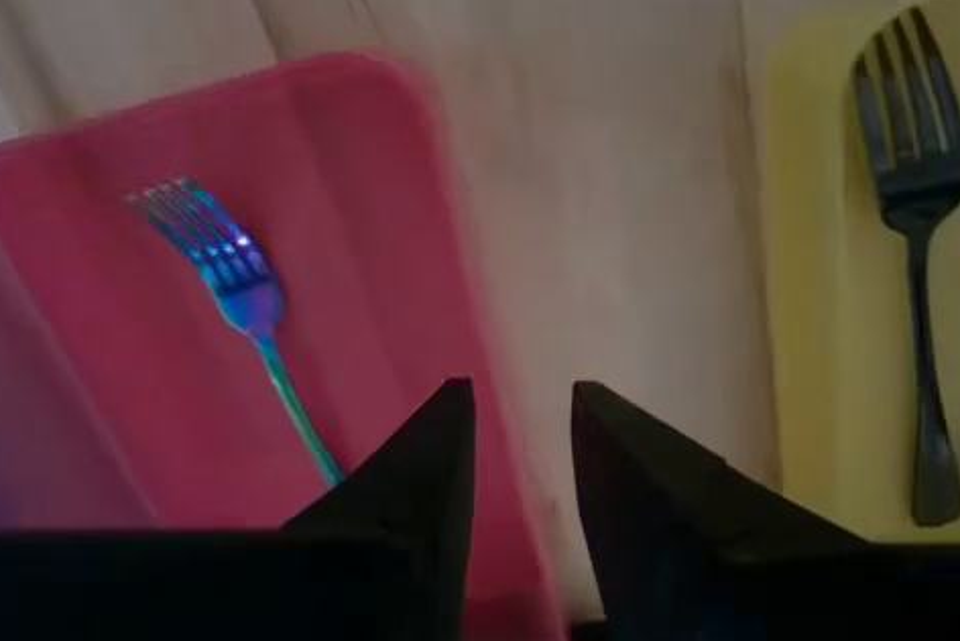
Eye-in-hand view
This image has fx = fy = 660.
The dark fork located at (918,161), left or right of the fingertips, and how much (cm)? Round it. Right 13 centimeters
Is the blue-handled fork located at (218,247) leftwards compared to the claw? Yep
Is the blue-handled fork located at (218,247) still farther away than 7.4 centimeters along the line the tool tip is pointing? Yep
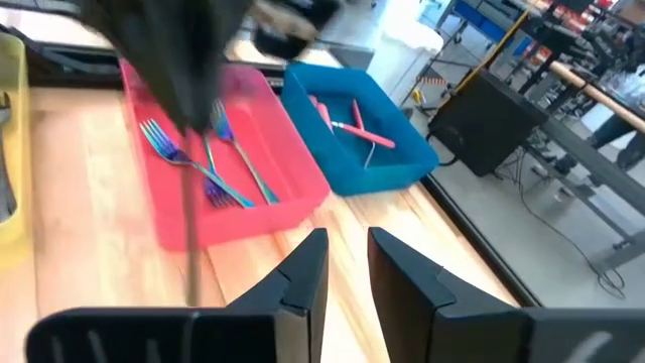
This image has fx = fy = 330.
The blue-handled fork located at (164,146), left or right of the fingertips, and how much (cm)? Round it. Left 20 centimeters
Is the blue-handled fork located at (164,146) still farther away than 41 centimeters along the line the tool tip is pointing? Nope
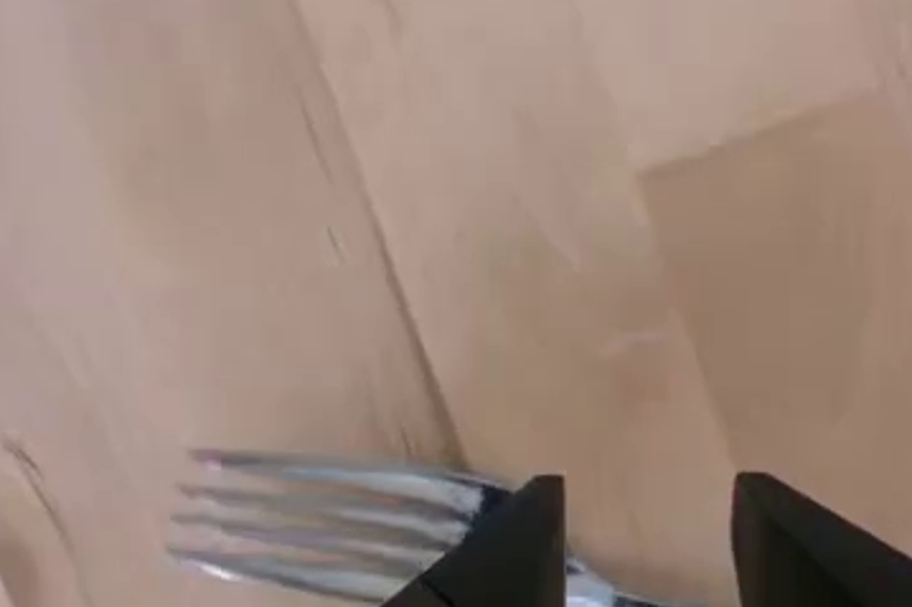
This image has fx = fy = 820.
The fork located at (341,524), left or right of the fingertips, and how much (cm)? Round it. Left 5 centimeters
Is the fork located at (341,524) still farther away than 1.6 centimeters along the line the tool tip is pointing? Yep
